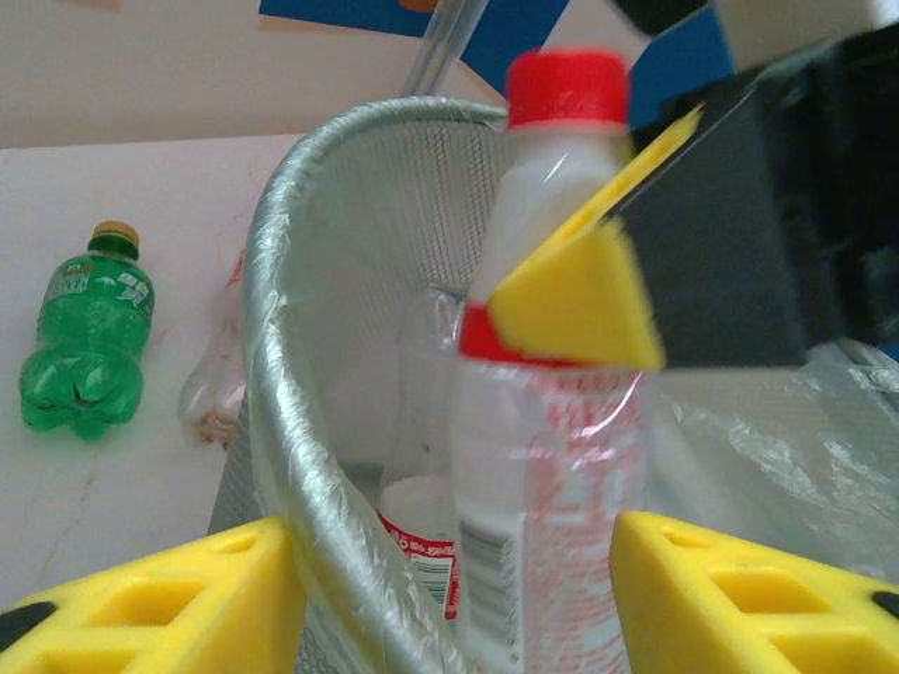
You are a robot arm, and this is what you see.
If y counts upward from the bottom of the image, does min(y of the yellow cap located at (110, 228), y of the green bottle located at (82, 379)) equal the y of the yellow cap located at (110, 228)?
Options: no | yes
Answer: no
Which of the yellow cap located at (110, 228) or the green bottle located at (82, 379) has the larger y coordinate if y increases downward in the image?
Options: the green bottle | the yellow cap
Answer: the green bottle
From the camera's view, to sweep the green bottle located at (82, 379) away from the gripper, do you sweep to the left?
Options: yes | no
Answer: yes
